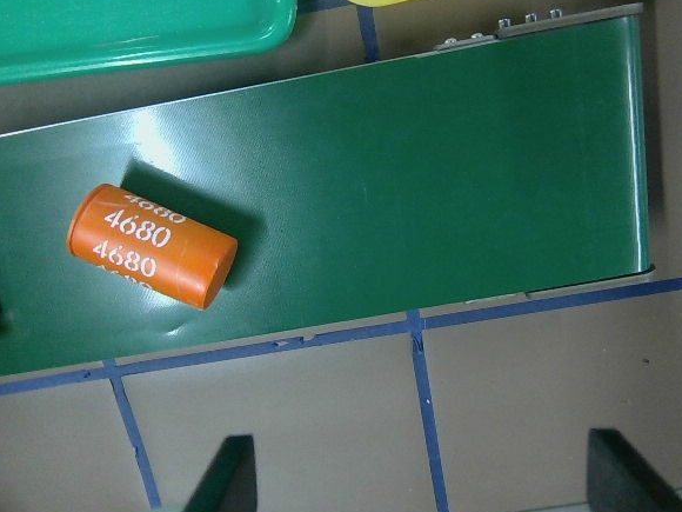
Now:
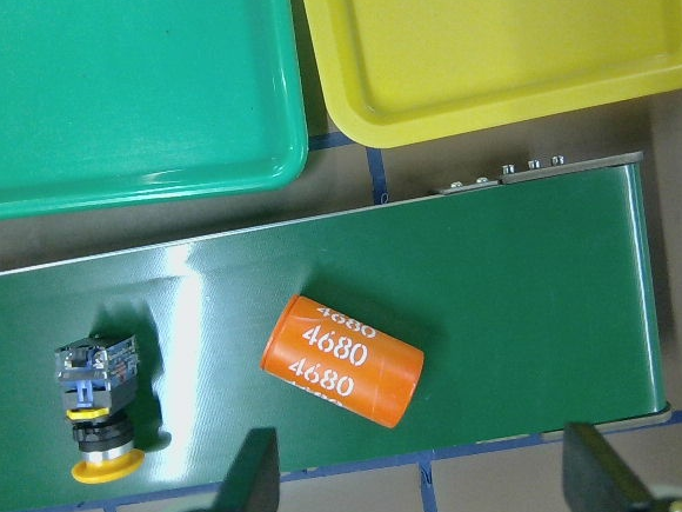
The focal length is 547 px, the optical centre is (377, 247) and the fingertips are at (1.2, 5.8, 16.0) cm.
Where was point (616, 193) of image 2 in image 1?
[614, 47]
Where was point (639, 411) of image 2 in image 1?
[623, 270]
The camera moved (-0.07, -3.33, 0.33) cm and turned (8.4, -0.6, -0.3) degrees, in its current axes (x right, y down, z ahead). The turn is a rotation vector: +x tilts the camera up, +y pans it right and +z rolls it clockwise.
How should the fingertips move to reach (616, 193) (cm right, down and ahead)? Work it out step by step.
Match in image 1: (614, 47)
Lens distortion: small
Corrected for the turn = (614, 47) rotated by (-8.4, 0.6, 0.3) degrees = (612, 134)
Parallax in y = 134 − 193 = -59 px
Pixels from centre = 134 − 247 = -113 px
Depth = (focal length × move down − pixels from centre × move ahead) ÷ parallax = (547 × (-3.33) − (-113) × 0.33) ÷ (-59) = (-1821.51 − (-37.29)) ÷ (-59) = -1784.22 ÷ (-59) = 30.2 cm
Right of the camera = (x − centre x) × depth ÷ focal length = (616 − 377) × 30.2 ÷ 547 = 13.2 cm
Down from the camera = (y − centre y) × depth ÷ focal length = (193 − 247) × 30.2 ÷ 547 = -3.0 cm
Offset = (right, down, depth) − fingertips = (13.2, -3.0, 30.2) − (1.2, 5.8, 16.0) = (12.0, -8.8, 14.2) cm
Would the fingertips close on that exact spot? no
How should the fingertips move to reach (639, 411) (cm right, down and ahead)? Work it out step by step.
Match in image 1: (623, 270)
Lens distortion: small
Corrected for the turn = (623, 270) rotated by (-8.4, 0.6, 0.3) degrees = (634, 353)
Parallax in y = 353 − 411 = -58 px
Pixels from centre = 353 − 247 = 106 px
Depth = (focal length × move down − pixels from centre × move ahead) ÷ parallax = (547 × (-3.33) − 106 × 0.33) ÷ (-58) = (-1821.51 − 34.98) ÷ (-58) = -1856.49 ÷ (-58) = 32.0 cm
Right of the camera = (x − centre x) × depth ÷ focal length = (639 − 377) × 32.0 ÷ 547 = 15.3 cm
Down from the camera = (y − centre y) × depth ÷ focal length = (411 − 247) × 32.0 ÷ 547 = 9.6 cm
Offset = (right, down, depth) − fingertips = (15.3, 9.6, 32.0) − (1.2, 5.8, 16.0) = (14.1, 3.8, 16.0) cm
Would the fingertips close on that exact spot? no
